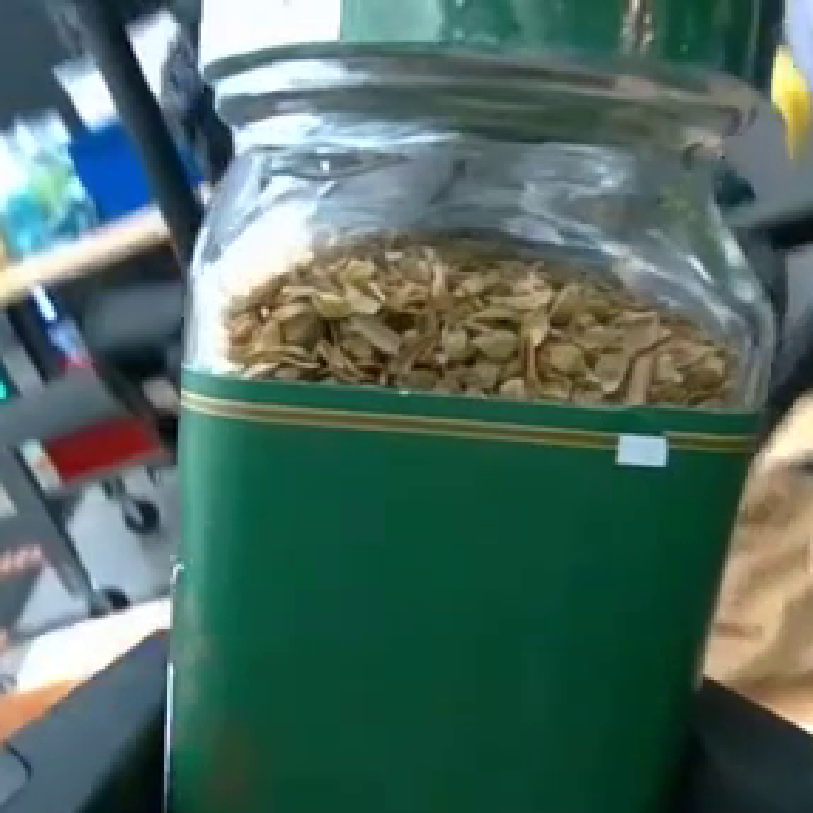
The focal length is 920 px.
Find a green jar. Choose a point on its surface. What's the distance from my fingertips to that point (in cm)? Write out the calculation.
Where the fingertips would meet: at (387, 679), depth ~ 11.0 cm
Green jar: at (451, 539), depth ~ 6.3 cm
Ahead = object depth - fingertip depth = 6.3 - 11.0 = -4.7 cm
Right of the fingertips ~ 0.0 cm
Down from the fingertips ~ -1.8 cm
Distance = sqrt(ahead**2 + right**2 + down**2) = sqrt((-4.7)**2 + 0.0**2 + (-1.8)**2) = 5.0 cm
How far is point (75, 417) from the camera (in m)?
2.308
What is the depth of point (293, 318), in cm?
6.3
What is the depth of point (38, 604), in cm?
292.8
